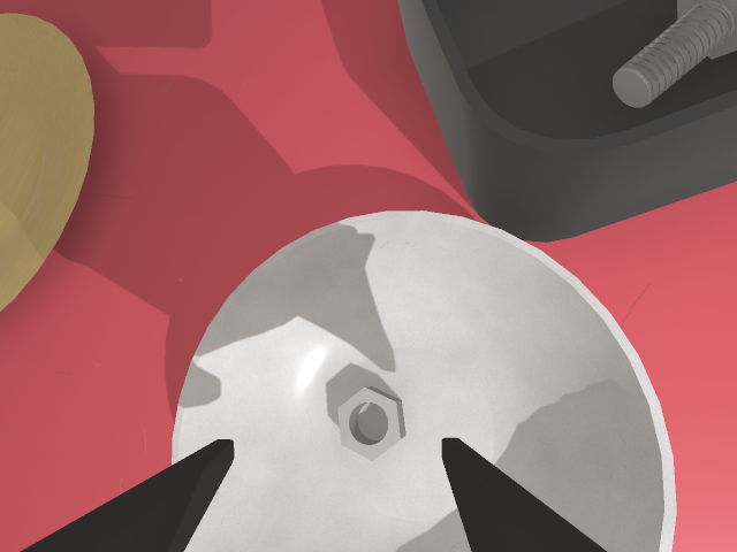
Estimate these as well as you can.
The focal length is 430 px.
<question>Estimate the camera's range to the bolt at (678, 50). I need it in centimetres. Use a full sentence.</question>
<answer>The camera is separated from the bolt at (678, 50) by 17 cm.</answer>
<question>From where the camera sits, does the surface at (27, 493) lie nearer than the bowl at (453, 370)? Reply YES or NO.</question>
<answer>NO</answer>
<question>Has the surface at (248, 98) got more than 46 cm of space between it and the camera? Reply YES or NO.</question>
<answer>NO</answer>
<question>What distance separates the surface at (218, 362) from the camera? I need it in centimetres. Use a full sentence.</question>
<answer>As far as I can tell, the surface at (218, 362) is 18 cm from the camera.</answer>
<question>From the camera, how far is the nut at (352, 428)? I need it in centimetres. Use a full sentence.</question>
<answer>The depth of the nut at (352, 428) is 18 cm.</answer>
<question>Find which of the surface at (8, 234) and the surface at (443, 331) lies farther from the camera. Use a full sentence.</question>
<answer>Depth comparison of the surface at (8, 234) and the surface at (443, 331): the farther is the surface at (8, 234).</answer>
